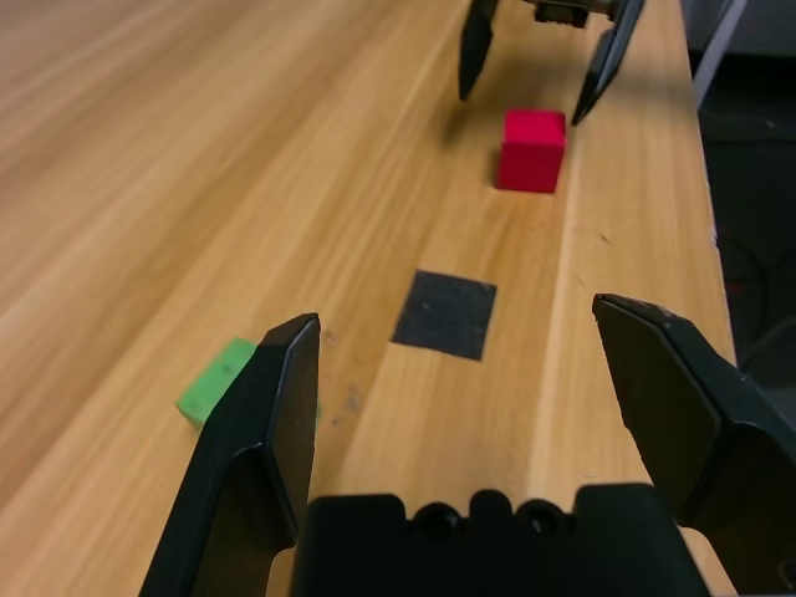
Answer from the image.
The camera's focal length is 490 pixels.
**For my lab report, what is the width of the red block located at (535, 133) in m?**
Something like 0.040 m.

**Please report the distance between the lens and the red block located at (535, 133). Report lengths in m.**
The camera is 0.329 m from the red block located at (535, 133).

